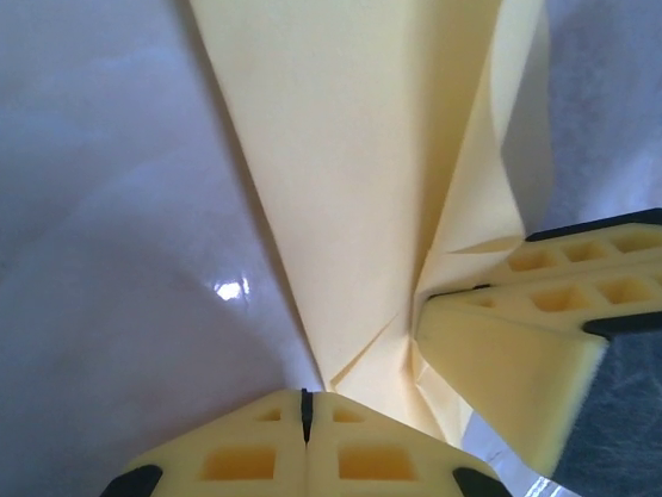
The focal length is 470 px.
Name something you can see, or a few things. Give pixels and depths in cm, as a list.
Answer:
- paper [335, 135]: 8.7 cm

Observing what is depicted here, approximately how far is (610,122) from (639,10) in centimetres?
3.7

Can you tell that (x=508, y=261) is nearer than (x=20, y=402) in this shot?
No

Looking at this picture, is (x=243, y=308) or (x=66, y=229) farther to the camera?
(x=243, y=308)

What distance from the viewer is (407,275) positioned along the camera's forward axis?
114 millimetres

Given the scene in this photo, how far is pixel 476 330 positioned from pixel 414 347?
0.02 m

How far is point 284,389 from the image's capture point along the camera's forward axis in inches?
3.79

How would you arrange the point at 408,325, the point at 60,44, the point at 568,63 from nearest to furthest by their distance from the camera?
1. the point at 60,44
2. the point at 408,325
3. the point at 568,63

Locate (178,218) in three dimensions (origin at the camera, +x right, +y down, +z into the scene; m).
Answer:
(-0.023, -0.005, 0.070)

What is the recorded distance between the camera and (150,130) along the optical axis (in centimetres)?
6.4

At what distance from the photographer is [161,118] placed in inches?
2.54

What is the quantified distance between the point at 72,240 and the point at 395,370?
8.6 cm

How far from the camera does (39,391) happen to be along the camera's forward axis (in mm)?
63

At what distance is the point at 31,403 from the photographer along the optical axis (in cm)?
6.3

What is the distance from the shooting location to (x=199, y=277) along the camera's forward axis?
2.98 inches

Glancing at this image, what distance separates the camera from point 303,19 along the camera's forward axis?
0.08m

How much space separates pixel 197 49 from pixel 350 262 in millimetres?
52

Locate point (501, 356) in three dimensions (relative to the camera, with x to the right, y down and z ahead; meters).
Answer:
(0.035, 0.023, 0.099)
